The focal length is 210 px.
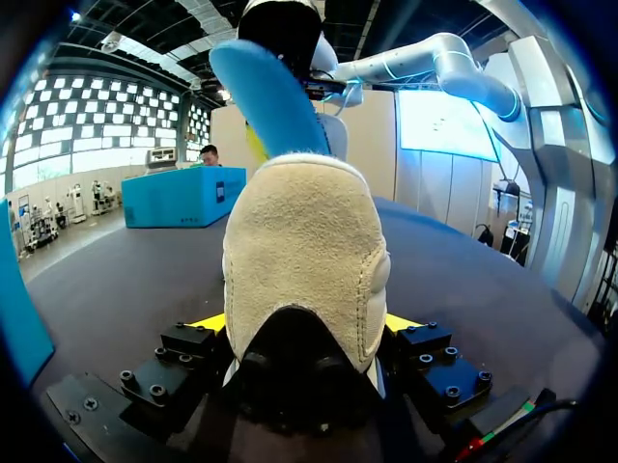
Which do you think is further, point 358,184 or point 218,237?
point 218,237

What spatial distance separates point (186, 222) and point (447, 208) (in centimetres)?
265.8

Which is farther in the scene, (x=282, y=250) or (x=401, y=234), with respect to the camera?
(x=401, y=234)

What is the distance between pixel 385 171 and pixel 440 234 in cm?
188.9

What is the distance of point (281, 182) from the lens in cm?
6.5

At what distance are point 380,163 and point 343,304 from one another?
2.288 meters

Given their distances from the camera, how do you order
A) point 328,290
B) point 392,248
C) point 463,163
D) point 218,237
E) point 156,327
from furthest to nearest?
1. point 463,163
2. point 218,237
3. point 392,248
4. point 156,327
5. point 328,290

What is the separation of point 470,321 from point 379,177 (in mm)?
2191

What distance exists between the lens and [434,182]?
204.6cm

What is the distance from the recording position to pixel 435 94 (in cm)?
131.0

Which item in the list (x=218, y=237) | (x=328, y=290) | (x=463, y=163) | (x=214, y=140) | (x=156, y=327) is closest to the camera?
(x=328, y=290)

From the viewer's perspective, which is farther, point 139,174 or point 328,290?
point 139,174

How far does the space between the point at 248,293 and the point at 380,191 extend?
7.542 feet

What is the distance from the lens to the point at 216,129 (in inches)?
91.61

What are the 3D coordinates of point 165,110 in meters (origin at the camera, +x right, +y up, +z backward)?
(-4.350, 3.871, -4.229)

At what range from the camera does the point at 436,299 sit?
17.8cm

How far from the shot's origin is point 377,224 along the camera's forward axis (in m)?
0.069

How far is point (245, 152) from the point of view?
7.831 feet

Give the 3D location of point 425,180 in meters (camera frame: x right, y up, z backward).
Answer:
(1.392, 0.654, -2.058)

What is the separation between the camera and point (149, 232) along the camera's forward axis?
1.265ft

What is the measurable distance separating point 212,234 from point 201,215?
0.262 ft

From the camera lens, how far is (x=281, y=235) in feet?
0.212

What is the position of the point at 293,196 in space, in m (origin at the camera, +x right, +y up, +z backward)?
(-0.005, 0.013, -0.064)
